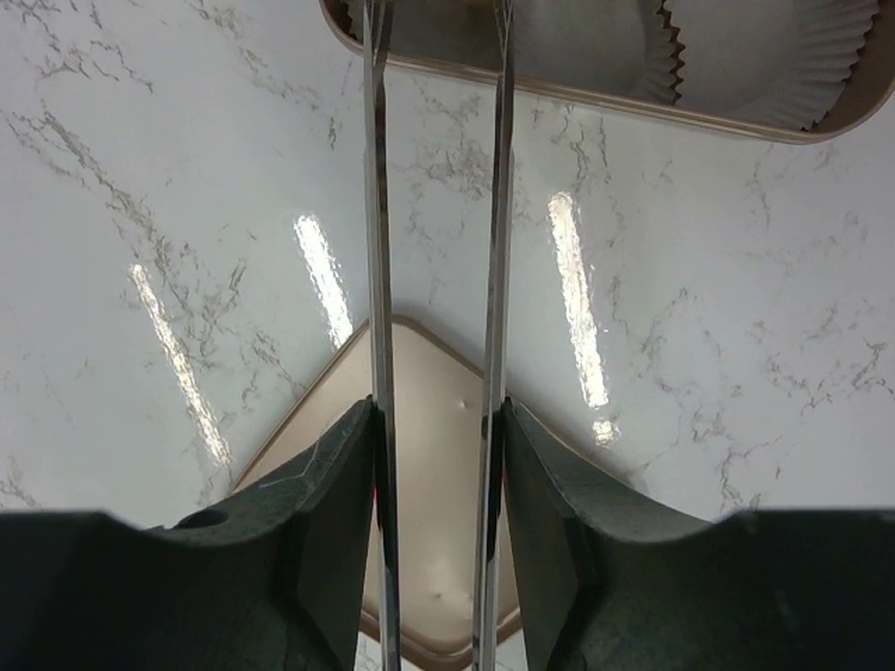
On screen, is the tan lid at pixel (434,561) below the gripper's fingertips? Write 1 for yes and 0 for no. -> 1
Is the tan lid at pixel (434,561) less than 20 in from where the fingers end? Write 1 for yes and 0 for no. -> 1
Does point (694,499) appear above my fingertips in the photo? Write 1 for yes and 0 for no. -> 0
